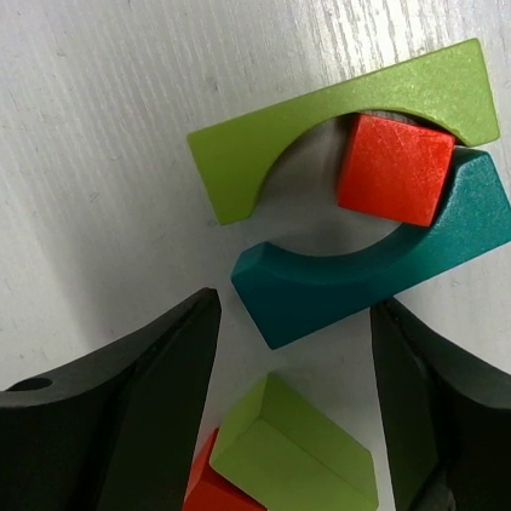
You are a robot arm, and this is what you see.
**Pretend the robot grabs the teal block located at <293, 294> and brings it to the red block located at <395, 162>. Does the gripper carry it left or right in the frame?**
right

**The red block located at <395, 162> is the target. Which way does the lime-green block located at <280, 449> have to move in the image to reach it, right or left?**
right

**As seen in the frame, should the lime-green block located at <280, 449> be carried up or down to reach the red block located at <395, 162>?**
up

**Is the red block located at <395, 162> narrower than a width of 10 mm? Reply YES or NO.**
NO

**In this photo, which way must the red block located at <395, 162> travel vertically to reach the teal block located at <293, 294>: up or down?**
down

